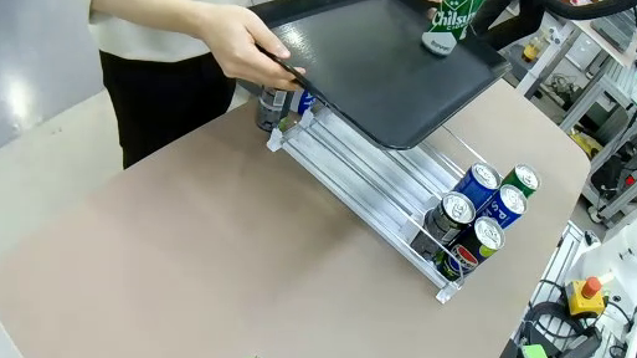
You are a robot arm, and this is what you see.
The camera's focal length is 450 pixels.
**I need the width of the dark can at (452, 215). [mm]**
53mm

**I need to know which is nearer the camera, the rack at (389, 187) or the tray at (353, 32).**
the tray

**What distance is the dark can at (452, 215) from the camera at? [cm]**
60.2cm

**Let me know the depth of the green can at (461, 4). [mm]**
571mm

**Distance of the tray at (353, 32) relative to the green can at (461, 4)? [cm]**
16.9cm

